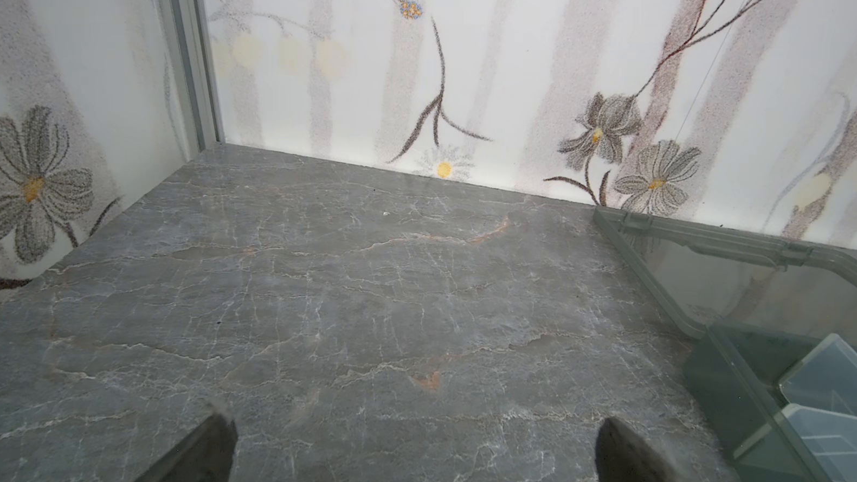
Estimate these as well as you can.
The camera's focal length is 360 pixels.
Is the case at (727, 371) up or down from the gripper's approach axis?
Down.
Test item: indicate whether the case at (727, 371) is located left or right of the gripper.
Right.
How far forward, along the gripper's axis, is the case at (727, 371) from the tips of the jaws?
9.9 centimetres.
